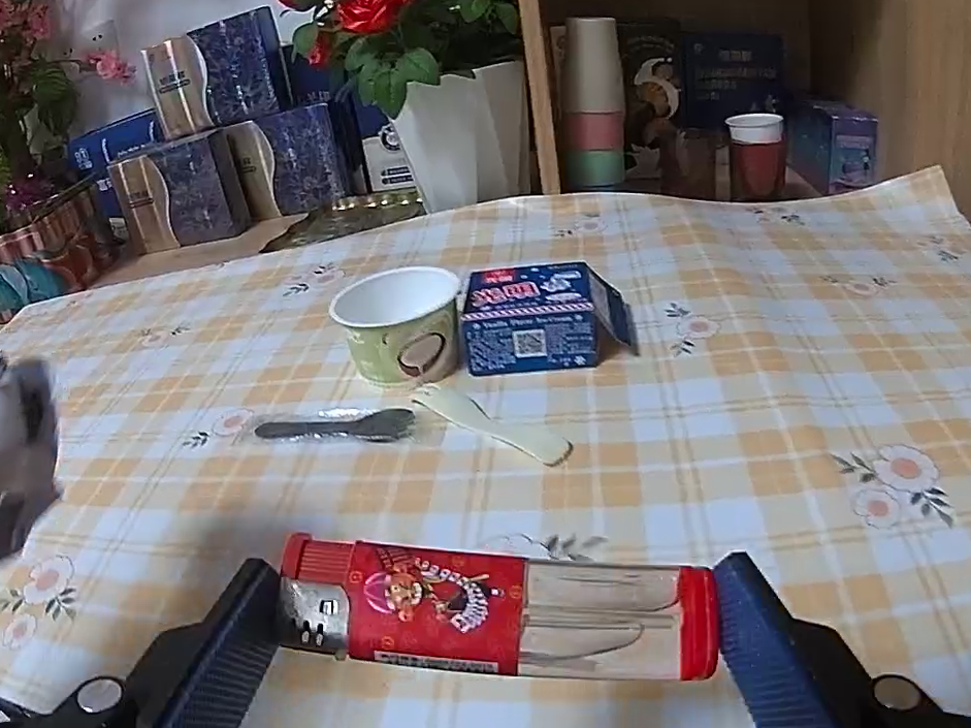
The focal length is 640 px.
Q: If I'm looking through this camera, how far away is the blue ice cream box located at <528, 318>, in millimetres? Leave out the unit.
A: 386
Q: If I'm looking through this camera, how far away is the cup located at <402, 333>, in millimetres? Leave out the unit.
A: 379
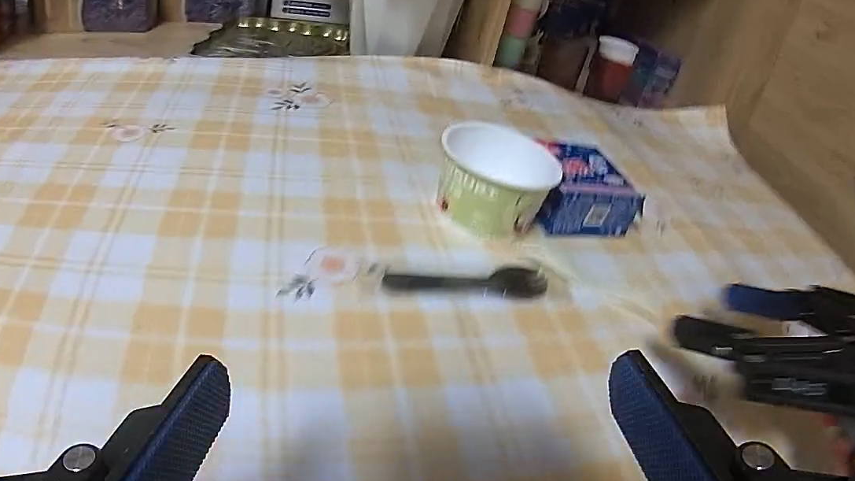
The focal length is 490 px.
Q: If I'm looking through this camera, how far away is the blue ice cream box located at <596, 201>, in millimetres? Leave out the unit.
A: 345
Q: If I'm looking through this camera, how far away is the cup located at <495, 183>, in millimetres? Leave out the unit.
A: 297
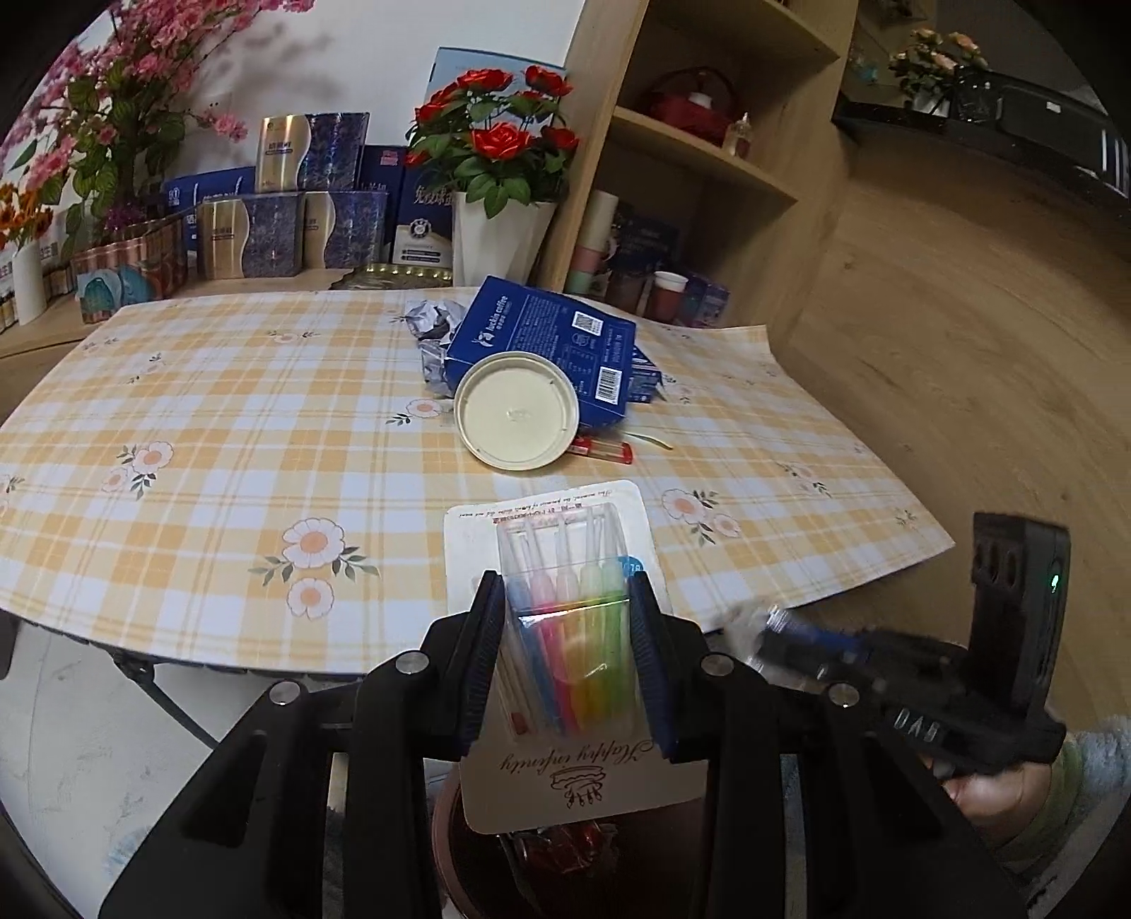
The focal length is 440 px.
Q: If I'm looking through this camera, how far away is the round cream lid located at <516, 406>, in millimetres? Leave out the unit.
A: 328
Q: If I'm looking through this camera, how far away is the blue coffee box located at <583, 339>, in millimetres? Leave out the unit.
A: 377
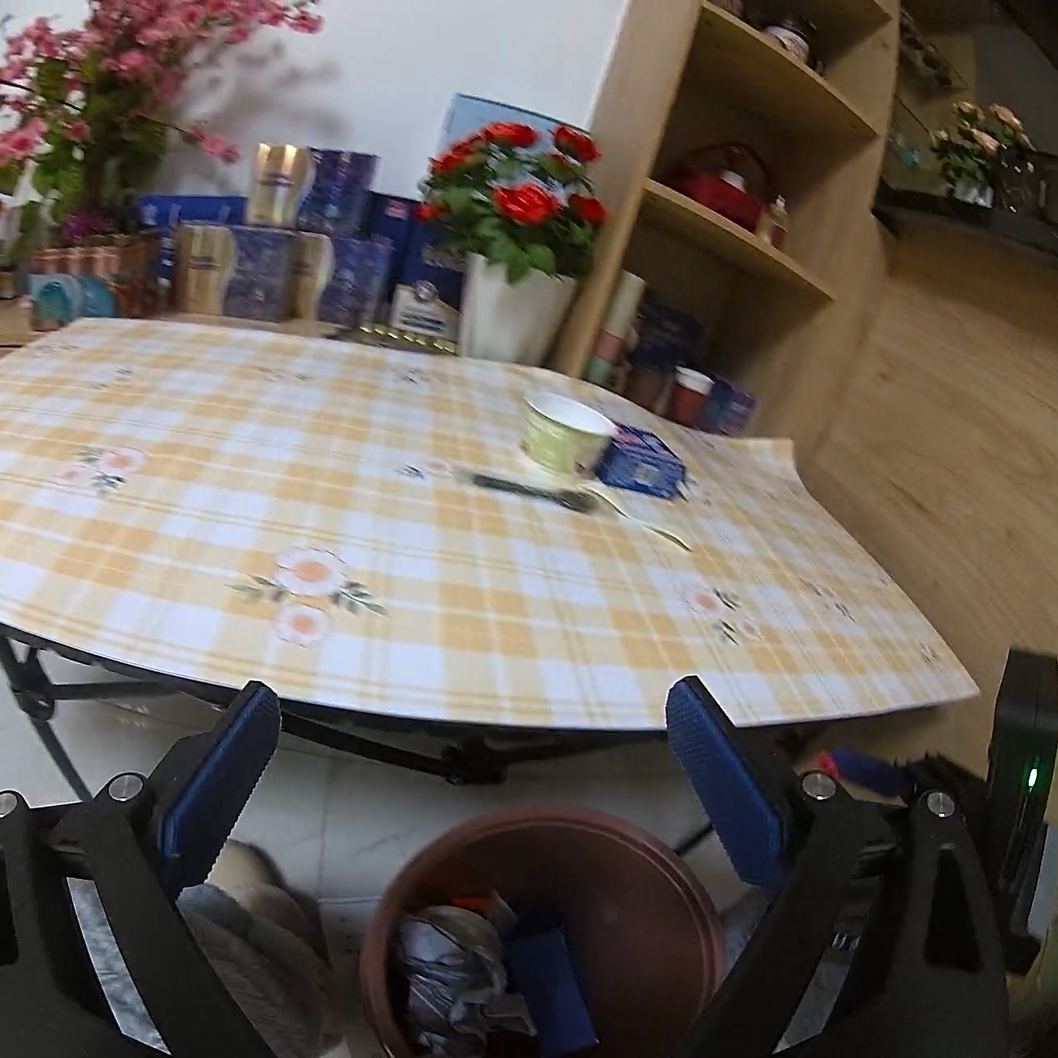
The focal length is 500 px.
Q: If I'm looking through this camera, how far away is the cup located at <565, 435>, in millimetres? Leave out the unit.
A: 409
